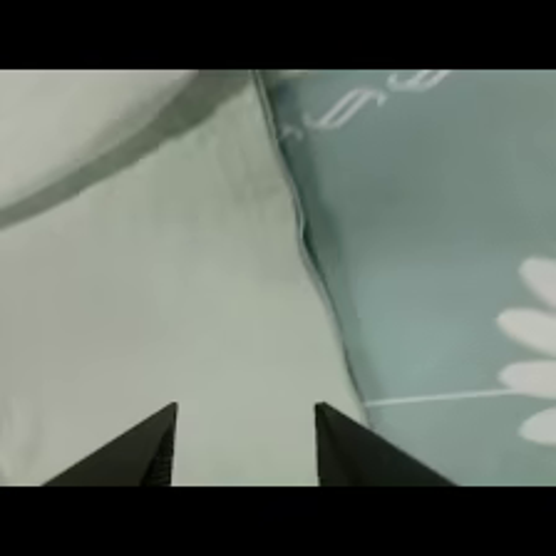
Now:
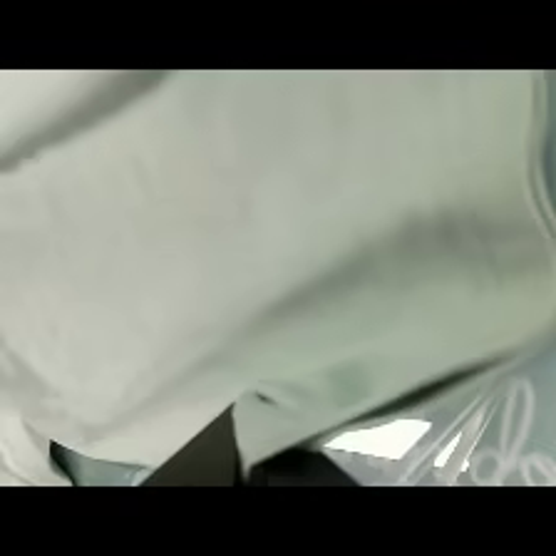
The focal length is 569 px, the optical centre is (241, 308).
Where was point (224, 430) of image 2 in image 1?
on the gripper
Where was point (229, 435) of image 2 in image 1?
on the gripper
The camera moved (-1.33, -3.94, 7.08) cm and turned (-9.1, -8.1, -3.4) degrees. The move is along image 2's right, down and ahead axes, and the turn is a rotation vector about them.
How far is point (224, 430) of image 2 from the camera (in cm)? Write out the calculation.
In image 1: it moves with the camera, so can't triangulate
Depth ~ 16.7 cm
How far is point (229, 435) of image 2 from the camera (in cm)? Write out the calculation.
In image 1: it moves with the camera, so can't triangulate
Depth ~ 16.4 cm
